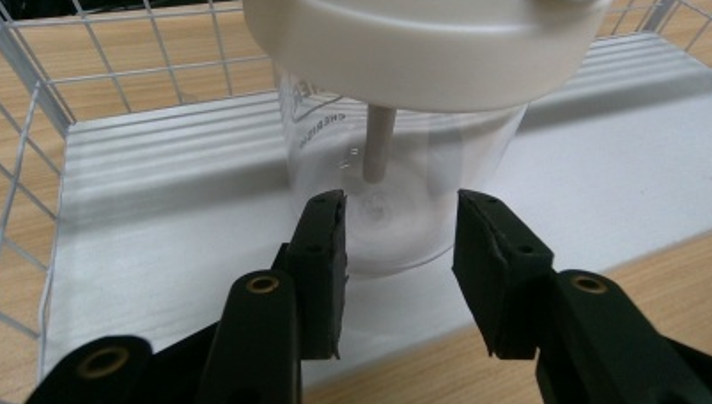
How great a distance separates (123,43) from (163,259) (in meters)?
0.19

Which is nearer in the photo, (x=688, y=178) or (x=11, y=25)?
(x=11, y=25)

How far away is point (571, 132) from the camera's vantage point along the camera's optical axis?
0.21m

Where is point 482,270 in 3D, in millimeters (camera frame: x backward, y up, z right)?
(-85, -15, 28)

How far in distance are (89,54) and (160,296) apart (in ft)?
0.66

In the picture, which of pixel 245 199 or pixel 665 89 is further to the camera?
pixel 665 89

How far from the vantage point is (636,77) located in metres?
0.24

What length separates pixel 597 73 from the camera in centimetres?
24.4

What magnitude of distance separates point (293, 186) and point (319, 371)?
7.2 centimetres

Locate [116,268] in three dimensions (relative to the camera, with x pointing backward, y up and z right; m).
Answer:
(-0.143, -0.025, -0.089)

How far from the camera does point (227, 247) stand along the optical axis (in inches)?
5.94

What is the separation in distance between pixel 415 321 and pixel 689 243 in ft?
0.50

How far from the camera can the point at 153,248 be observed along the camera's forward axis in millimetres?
149

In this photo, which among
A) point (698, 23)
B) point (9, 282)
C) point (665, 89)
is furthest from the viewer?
point (698, 23)

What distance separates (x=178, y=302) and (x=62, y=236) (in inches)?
2.27

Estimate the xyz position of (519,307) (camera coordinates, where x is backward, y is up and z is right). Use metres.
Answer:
(-0.076, -0.021, 0.033)

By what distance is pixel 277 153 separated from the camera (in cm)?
18.3

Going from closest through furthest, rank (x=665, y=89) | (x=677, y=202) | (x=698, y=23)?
1. (x=677, y=202)
2. (x=665, y=89)
3. (x=698, y=23)

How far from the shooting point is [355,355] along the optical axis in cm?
12.9

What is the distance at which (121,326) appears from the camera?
0.13 meters

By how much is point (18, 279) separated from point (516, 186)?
0.704 ft

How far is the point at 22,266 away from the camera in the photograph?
0.16m
